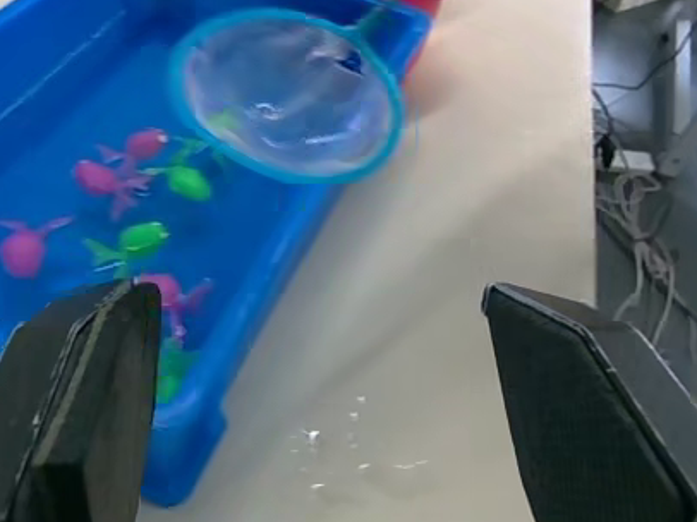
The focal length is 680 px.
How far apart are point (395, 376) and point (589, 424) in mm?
259

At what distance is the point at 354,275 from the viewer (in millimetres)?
356

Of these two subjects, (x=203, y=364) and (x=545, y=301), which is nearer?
(x=545, y=301)

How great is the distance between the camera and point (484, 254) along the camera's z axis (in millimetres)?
395

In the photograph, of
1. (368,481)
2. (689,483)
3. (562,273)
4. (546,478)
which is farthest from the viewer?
(562,273)

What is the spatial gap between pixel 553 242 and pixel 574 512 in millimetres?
358

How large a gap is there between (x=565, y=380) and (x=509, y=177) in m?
0.383

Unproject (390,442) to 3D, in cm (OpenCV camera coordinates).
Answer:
(1.8, 8.1, 30.3)

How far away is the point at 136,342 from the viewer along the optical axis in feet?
0.260

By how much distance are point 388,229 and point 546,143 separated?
156 mm

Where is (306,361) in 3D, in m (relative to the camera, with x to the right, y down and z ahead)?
(-0.020, 0.047, 0.318)

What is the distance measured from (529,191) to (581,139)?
76mm

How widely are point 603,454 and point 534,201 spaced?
382 mm

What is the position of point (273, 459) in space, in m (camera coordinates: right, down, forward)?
(-0.032, 0.084, 0.286)

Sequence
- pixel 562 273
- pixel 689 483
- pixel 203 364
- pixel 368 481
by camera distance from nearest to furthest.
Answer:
1. pixel 689 483
2. pixel 203 364
3. pixel 368 481
4. pixel 562 273

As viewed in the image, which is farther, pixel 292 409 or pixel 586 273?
pixel 586 273

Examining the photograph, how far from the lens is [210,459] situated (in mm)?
277

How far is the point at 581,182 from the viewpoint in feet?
1.492

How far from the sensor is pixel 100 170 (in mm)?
335

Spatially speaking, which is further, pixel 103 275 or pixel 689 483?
pixel 103 275

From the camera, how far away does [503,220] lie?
1.370 ft

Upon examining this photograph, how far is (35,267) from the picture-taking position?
29.8 cm

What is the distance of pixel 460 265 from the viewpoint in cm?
38.5
